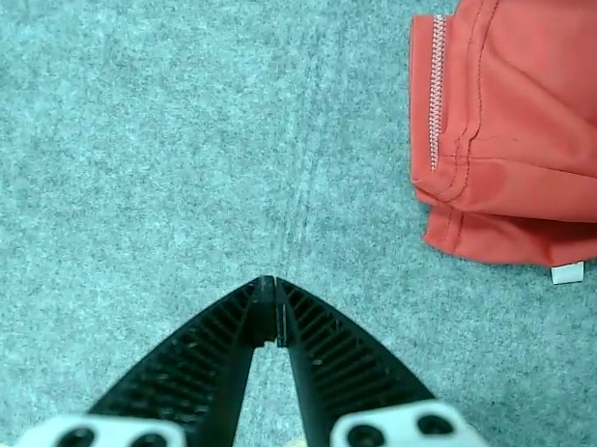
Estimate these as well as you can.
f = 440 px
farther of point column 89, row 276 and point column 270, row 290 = point column 89, row 276
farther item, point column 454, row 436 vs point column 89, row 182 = point column 89, row 182
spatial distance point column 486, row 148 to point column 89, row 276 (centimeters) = 24.7
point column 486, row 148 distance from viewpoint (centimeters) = 22.2
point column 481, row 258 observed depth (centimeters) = 23.5
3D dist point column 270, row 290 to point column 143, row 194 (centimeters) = 17.5
